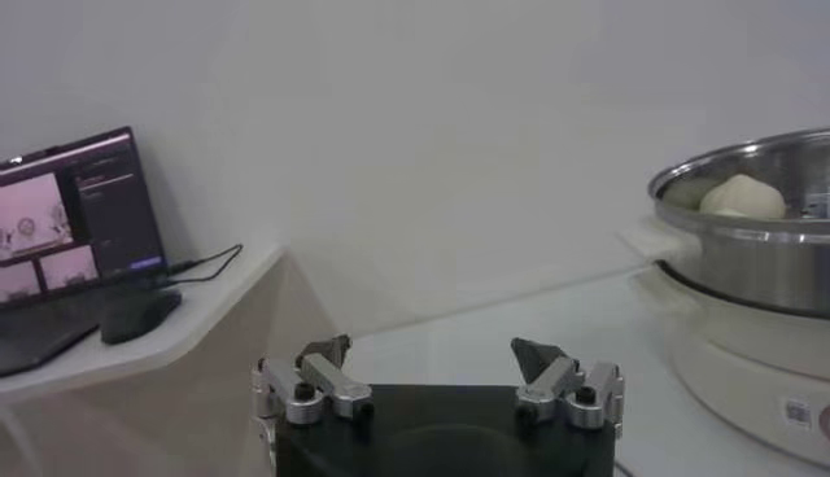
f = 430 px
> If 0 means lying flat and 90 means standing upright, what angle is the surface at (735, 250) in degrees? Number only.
87
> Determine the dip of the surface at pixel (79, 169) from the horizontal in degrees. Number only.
76
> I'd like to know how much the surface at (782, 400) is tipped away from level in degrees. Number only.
85
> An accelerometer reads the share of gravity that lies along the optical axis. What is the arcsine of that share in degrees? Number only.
18
